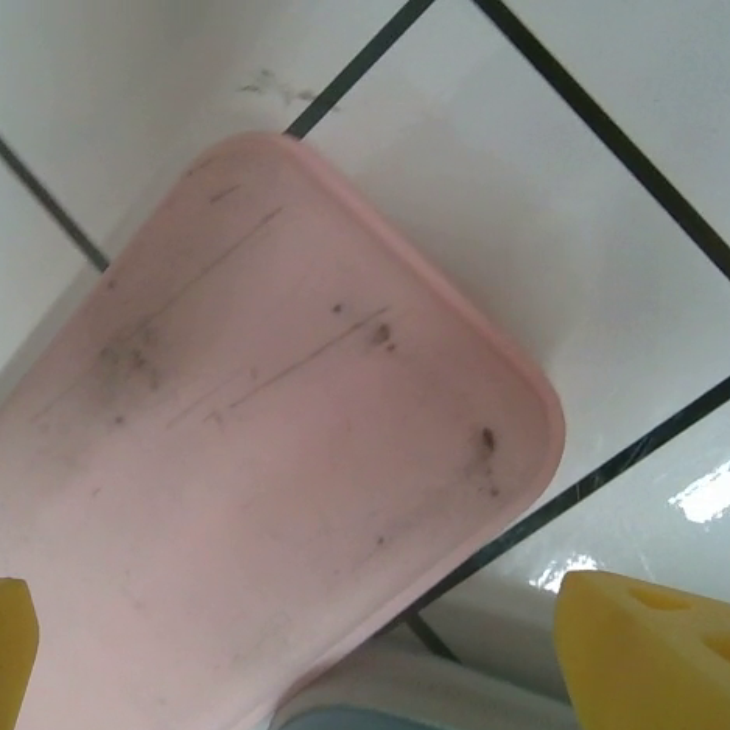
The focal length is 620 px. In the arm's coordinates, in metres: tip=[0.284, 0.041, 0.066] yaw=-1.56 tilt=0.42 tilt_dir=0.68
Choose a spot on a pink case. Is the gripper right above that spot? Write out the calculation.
Pink case: at (274, 428)
Where the gripper would land: (328, 540)
Offset right in the image ~ -0.010 m
Offset up in the image ~ 0.022 m
Image right, in the arm's axes = (cos(yaw), sin(yaw)) = (cos(-1.56), sin(-1.56)) = (0.011, -1.000)
Image up, in the arm's axes = (-sin(yaw), cos(yaw)) = (1.000, 0.011)
Move = offset right * image right + offset up * image up = -0.010 * (0.011, -1.000) + 0.022 * (1.000, 0.011) = (0.022, 0.010) m
New position = tip + move = (0.284, 0.041) + (0.022, 0.010) = (0.306, 0.051) m
Length of the move = sqrt(0.022**2 + 0.010**2) = 0.024 m
Lined up (within 0.02 m)? 0.024 >= 0.02, so no
